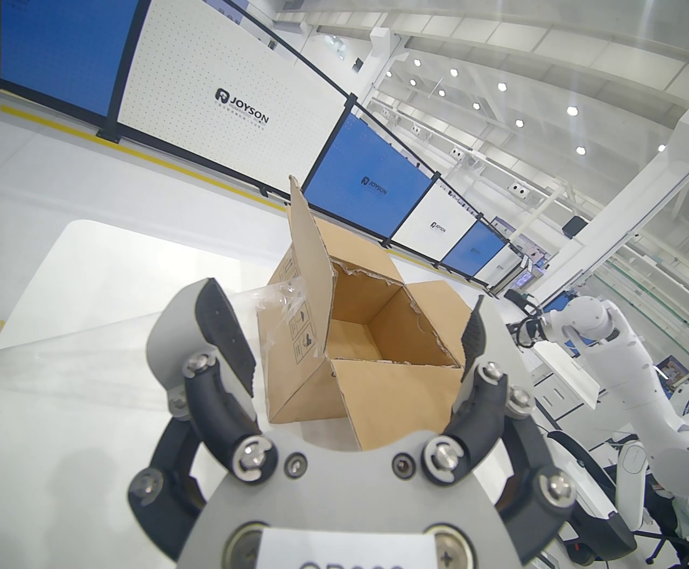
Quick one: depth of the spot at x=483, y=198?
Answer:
Somewhere near 6.14 m.
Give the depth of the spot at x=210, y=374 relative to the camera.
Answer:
That's 0.08 m.
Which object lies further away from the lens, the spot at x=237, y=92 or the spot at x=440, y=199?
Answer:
The spot at x=440, y=199 is farther.
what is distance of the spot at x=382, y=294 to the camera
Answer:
0.61 m or so.
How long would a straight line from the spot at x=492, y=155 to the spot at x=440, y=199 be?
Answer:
They're about 4.34 m apart.
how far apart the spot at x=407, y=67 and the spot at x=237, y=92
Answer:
Just about 6.55 m.
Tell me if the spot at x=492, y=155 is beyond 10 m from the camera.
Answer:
no
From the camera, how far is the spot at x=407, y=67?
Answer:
6.30 m.
